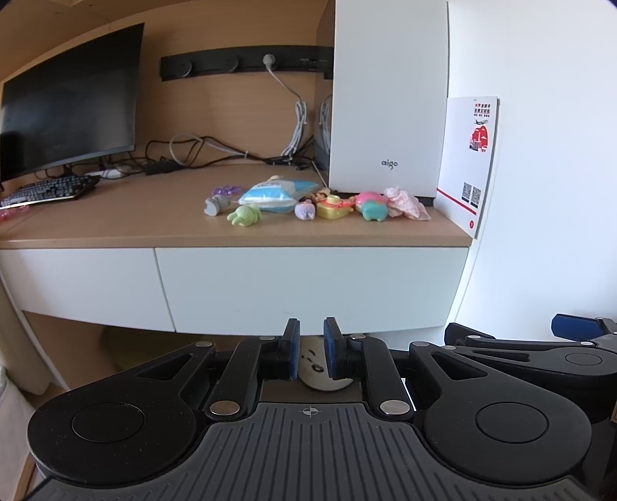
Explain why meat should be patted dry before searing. A dry surface browns better because less heat is spent evaporating moisture.
Tell me the distance from the viewpoint to the blue packet @ (273, 191). Answer in a sentence. The camera depth at the blue packet @ (273, 191) is 45.1 centimetres.
How far into the scene is the surface at (337, 123), counting from the camera? Answer in a sentence. Looking through the camera, the surface at (337, 123) is about 46.5 centimetres away.
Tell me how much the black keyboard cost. I can't tell the keyboard's price from a photo.
What's the range from the camera to the white computer case @ (390, 96)? Answer in a sentence. The estimated depth of the white computer case @ (390, 96) from the camera is 43.8 centimetres.
How far from the camera would you say the printed card @ (470, 153) is? Answer in a sentence. The distance from the camera to the printed card @ (470, 153) is 38.9 centimetres.
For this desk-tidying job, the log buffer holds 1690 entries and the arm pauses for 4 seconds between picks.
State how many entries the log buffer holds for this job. 1690 entries
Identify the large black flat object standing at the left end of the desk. It is a computer monitor.
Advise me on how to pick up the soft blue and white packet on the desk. Grip it gently around the middle so that the packaging isn't crushed or torn.
